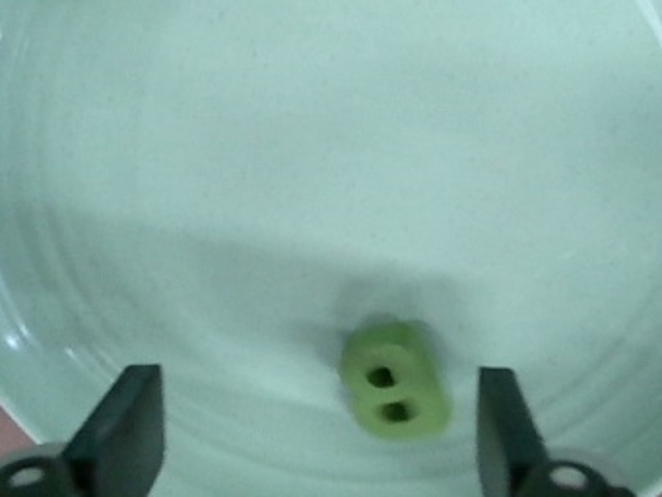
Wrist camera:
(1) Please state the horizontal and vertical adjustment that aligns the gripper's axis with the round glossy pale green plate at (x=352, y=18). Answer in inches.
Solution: right 0.3 inches, up 3.5 inches
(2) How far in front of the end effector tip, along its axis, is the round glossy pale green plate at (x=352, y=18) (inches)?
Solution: 0.4 inches
